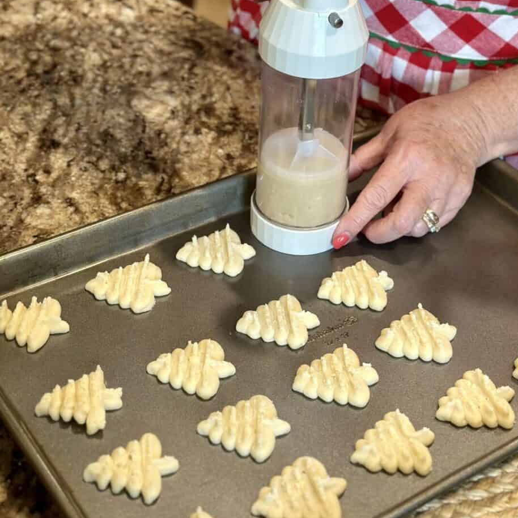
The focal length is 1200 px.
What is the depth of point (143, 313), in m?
0.465
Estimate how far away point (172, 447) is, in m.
0.418
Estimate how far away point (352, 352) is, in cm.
45.1
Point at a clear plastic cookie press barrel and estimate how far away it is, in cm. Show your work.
Position in the image: (305, 148)
Edges: (297, 226), (310, 79)
Span in the image = sqrt((310 - 297)**2 + (226 - 79)**2) = 148 px
Real span ~ 6.0 cm
Distance = focal length * real span / span in the image = 1200 * 6.0 / 148 = 48.6 cm
